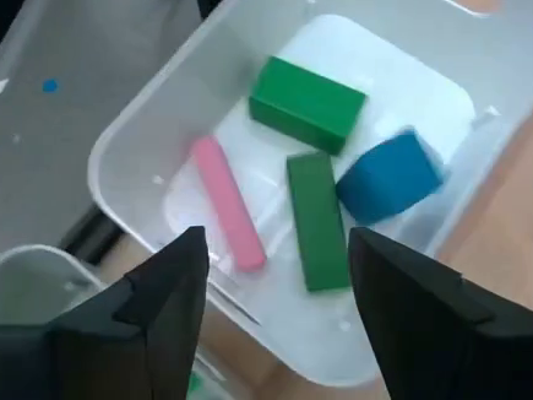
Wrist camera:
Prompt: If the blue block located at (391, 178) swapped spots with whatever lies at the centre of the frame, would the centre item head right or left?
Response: right

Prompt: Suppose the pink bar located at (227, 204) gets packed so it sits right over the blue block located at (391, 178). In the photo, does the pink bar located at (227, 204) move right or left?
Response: right

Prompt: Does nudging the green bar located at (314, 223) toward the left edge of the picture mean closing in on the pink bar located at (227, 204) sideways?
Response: yes

